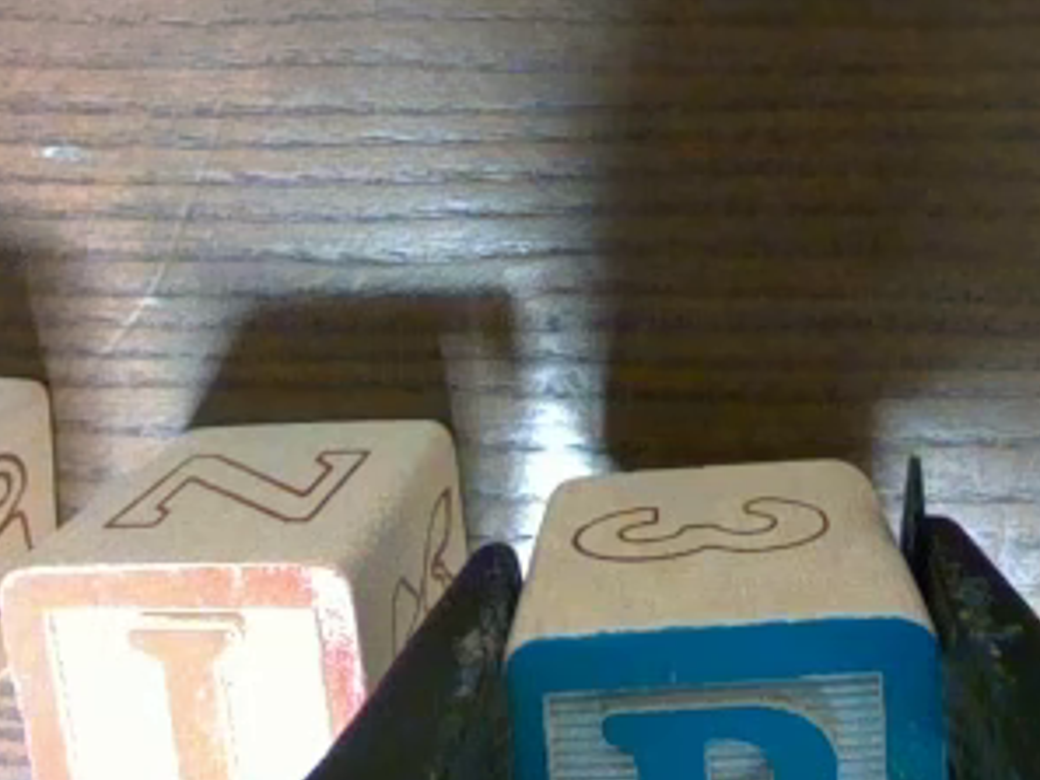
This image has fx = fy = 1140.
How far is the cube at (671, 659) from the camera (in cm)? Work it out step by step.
True size ≈ 2.9 cm
Edges: (509, 659), (936, 659)
Apparent size = 936 − 509 = 427 px
Distance = focal length × true size ÷ apparent size = 1140 × 2.9 ÷ 427 = 7.7 cm
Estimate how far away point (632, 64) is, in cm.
10.8
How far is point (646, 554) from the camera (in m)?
0.086
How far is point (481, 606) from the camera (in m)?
0.081
